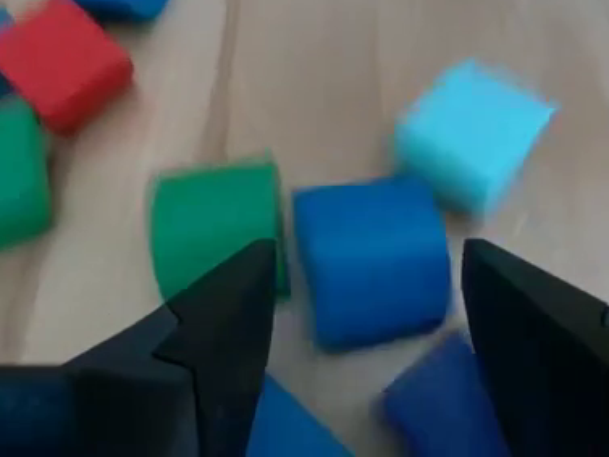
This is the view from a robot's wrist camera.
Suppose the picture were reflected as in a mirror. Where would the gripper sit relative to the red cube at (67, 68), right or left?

Left

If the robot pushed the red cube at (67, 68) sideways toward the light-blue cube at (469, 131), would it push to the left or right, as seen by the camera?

Right

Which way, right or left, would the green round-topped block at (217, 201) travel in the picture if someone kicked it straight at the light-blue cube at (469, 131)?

Right

